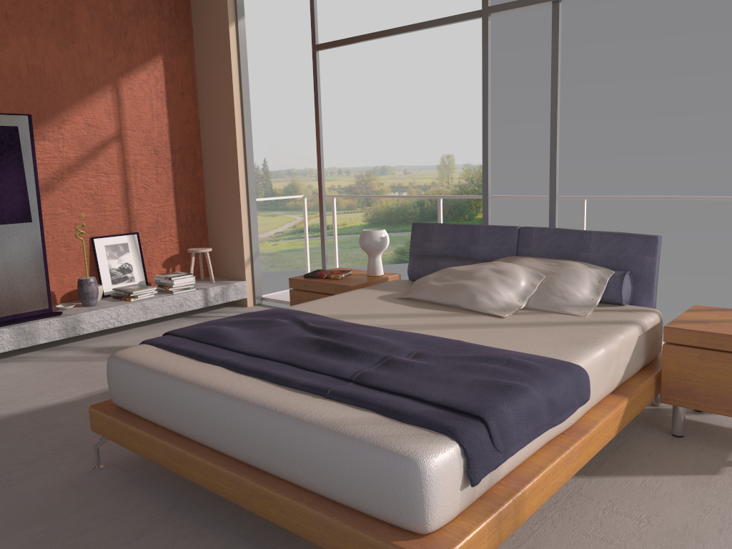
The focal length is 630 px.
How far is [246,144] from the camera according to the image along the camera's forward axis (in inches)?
245

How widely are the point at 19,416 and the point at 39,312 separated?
1.50 meters

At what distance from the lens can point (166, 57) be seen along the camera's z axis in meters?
6.16

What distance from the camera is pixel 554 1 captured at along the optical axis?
4092 millimetres

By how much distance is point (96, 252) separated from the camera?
18.9 feet

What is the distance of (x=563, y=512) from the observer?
8.17ft

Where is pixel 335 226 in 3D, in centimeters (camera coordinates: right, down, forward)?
(-32, -51, 668)

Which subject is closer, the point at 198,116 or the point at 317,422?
the point at 317,422

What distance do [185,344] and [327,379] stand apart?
897 mm

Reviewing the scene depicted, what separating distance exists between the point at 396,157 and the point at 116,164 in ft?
60.0

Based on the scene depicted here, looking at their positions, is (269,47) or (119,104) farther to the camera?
(269,47)

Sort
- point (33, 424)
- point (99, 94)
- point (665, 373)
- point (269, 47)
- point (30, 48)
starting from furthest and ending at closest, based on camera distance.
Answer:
point (269, 47) > point (99, 94) > point (30, 48) > point (33, 424) > point (665, 373)

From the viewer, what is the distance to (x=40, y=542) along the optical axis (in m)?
2.41

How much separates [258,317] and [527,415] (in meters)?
1.70

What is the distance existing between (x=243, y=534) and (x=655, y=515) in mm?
1588

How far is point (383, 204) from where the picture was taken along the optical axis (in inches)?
933

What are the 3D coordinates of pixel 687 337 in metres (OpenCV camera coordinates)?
(1.51, 0.29, 2.97)

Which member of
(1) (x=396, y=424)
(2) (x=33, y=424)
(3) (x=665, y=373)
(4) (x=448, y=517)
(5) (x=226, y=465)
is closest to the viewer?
(4) (x=448, y=517)

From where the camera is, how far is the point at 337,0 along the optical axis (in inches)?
877

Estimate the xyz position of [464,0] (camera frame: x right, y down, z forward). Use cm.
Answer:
(357, -995, 2302)

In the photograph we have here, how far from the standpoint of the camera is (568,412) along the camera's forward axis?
240cm

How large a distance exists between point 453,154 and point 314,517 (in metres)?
22.8

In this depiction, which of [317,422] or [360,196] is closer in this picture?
[317,422]
